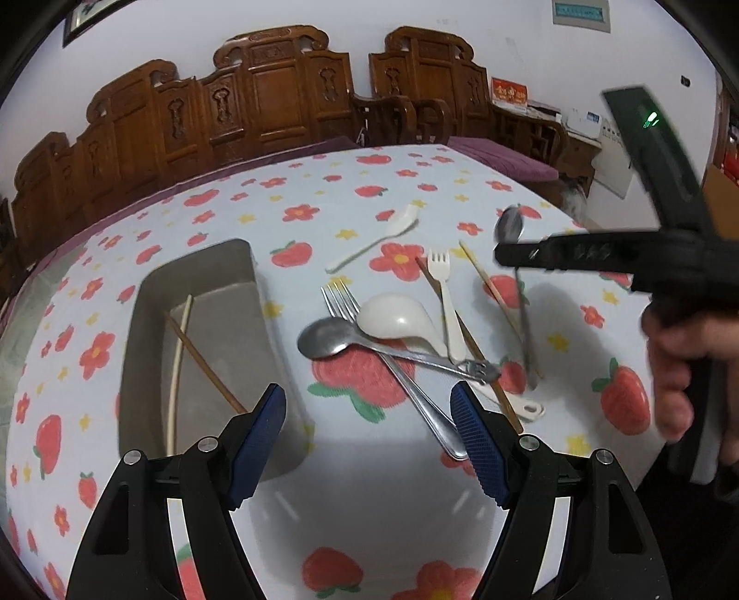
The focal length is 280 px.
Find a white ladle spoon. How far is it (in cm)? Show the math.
Position in the image: (388, 315)
Opposite edges: (360, 308), (435, 328)
Apparent span = sqrt((435 - 360)^2 + (328 - 308)^2) = 78 px
Physical span ≈ 6.4 cm
Depth = focal length * physical span / apparent span = 280 * 6.4 / 78 = 23.0 cm
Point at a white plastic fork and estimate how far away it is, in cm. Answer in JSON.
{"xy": [439, 265], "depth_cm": 29.7}
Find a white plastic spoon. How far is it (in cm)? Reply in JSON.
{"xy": [401, 221], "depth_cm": 33.9}
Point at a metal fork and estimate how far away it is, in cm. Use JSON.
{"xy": [342, 305], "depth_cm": 26.0}
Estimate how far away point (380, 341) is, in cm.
23.0
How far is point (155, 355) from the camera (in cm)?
20.3
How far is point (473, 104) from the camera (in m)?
1.17
